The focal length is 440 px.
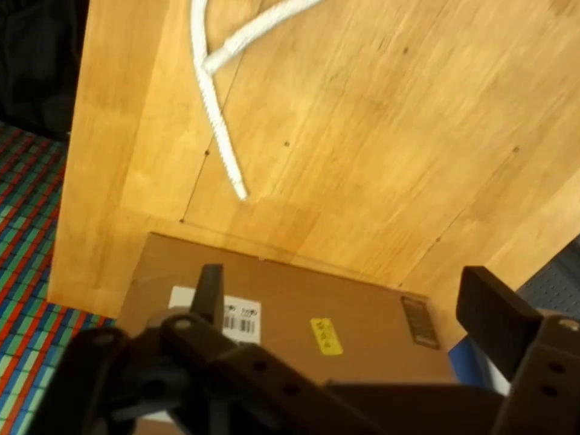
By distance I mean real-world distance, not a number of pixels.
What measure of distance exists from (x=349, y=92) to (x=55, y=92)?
1124 mm

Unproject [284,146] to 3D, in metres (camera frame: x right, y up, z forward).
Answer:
(-0.007, 0.077, 0.483)

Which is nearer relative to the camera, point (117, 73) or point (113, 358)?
point (113, 358)

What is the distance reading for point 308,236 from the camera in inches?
22.22

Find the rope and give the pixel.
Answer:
(220,124)

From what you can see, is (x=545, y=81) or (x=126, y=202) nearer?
(x=545, y=81)

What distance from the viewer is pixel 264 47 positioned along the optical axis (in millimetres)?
416

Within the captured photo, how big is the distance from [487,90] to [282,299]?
1.030ft

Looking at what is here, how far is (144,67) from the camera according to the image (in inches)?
16.67

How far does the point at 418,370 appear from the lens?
52.7 cm

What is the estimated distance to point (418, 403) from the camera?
91 millimetres

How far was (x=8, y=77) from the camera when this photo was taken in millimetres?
1210

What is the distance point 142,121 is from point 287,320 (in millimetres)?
273

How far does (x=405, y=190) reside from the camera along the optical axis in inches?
20.66

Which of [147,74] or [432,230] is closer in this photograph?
[147,74]

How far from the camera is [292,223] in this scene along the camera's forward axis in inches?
21.70

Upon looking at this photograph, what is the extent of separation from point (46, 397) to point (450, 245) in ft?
1.82

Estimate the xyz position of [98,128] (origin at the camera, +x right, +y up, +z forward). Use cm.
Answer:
(-20.5, 9.5, 46.2)
